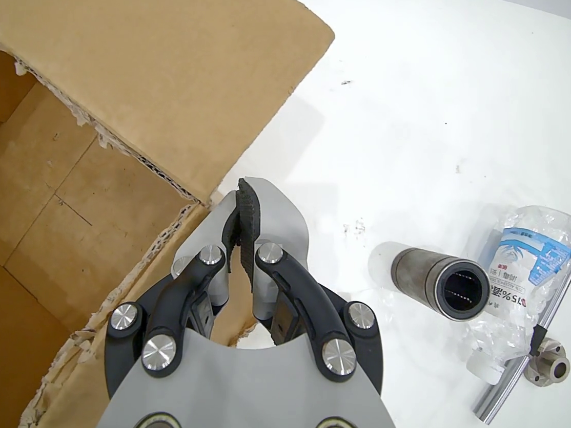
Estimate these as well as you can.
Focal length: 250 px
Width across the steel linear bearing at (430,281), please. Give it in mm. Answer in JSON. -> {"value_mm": 48}
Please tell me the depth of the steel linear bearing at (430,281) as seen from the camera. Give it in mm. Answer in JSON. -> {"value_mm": 204}
